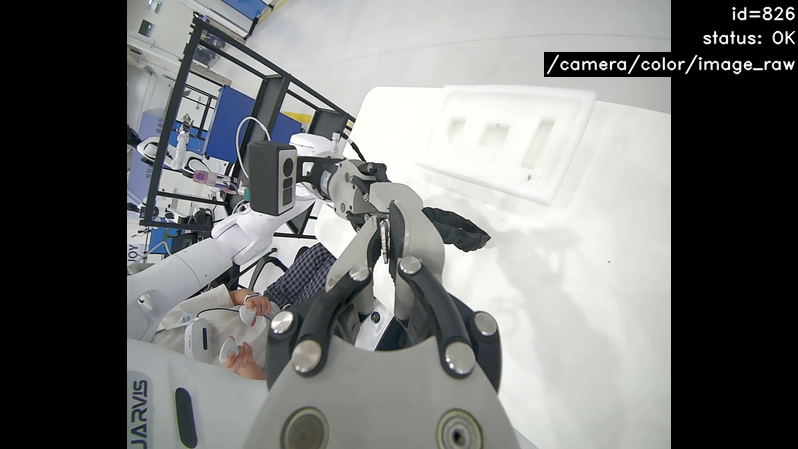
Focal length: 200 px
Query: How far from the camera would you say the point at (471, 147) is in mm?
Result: 437
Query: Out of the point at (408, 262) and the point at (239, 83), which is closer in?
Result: point at (408, 262)
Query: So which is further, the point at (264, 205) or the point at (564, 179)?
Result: point at (564, 179)
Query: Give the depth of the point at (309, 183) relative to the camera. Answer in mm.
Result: 271
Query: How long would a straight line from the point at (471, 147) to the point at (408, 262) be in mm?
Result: 425
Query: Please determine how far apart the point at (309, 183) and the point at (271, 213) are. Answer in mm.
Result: 93
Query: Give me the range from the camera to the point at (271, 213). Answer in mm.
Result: 188
